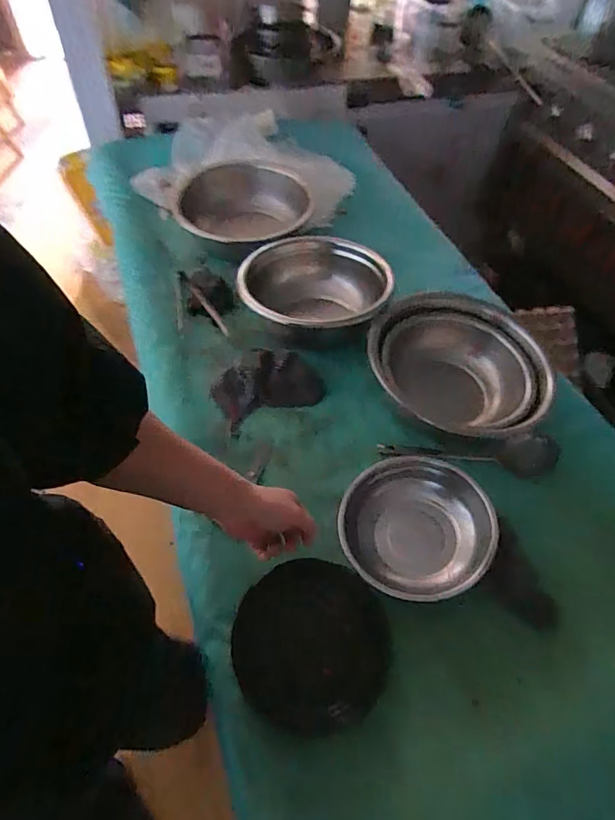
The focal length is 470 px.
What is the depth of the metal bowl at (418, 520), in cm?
72.8
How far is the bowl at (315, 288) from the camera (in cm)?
103.1
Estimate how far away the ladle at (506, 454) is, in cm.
83.5
